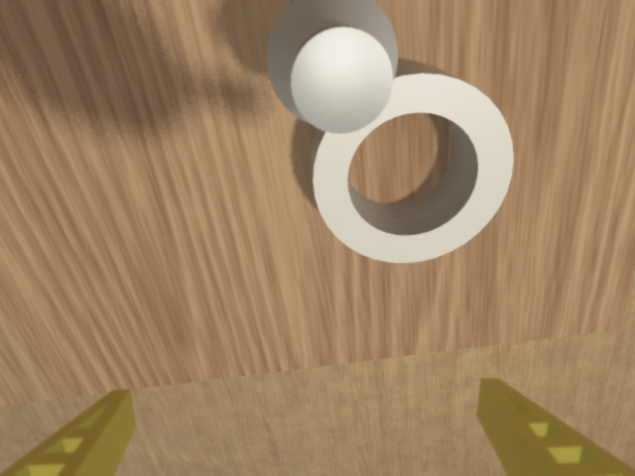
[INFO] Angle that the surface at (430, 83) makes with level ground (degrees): 0
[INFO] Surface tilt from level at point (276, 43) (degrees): 68
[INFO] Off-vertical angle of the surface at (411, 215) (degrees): 0
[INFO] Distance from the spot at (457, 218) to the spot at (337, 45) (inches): 7
